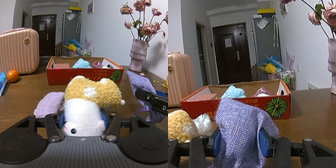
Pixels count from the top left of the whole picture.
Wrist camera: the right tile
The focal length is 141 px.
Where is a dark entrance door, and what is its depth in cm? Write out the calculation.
Pixel: (232, 52)
Edges: (215, 56), (249, 51)
Size in the image = √((249 - 215)² + (56 - 51)²) = 34 px
Real size ≈ 117.9 cm
Distance = focal length × real size / size in the image = 141 × 117.9 / 34 = 488.9 cm
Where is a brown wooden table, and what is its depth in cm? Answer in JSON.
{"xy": [325, 131], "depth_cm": 27.6}
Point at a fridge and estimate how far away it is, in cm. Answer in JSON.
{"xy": [265, 46], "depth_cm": 287.6}
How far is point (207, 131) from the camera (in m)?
0.294
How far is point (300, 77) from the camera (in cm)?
173.1
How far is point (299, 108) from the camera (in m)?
0.430
